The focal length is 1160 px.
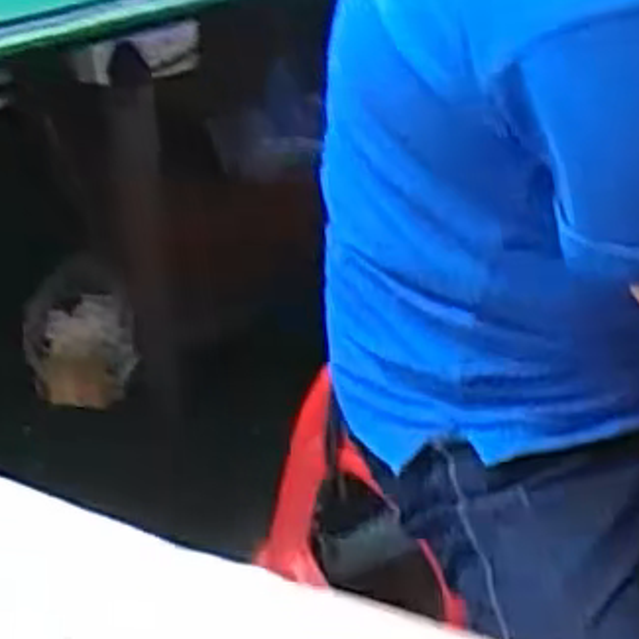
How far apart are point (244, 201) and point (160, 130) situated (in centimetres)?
14.1

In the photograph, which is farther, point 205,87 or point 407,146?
point 205,87

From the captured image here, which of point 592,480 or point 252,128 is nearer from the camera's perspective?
point 592,480

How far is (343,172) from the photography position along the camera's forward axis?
0.768m

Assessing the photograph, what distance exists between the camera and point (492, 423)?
30.78 inches

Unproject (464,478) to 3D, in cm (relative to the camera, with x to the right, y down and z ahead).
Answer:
(9.9, 10.8, 78.1)

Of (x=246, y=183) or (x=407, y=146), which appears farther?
(x=246, y=183)

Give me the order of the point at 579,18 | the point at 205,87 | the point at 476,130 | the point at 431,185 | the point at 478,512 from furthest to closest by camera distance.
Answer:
the point at 205,87
the point at 478,512
the point at 431,185
the point at 476,130
the point at 579,18

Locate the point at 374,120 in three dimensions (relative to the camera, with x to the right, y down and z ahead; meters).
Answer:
(0.033, -0.119, 0.703)

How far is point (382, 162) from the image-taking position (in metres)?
0.717

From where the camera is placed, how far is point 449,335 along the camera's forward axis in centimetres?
75.3

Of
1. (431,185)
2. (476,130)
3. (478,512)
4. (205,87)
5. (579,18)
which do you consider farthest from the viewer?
(205,87)

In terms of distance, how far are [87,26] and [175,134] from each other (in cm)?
64.3

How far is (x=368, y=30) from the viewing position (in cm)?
67.5

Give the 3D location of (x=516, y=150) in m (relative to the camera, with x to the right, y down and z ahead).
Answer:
(0.103, -0.088, 0.614)

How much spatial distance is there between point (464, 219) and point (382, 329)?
14.3 centimetres

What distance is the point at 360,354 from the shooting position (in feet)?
2.757

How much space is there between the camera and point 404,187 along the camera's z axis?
712 millimetres

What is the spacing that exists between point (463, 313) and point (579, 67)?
22.8cm

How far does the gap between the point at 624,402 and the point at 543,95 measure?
26.7 centimetres

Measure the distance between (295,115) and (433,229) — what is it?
2.429 ft

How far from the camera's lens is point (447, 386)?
773mm

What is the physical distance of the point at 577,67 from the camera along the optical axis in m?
0.543
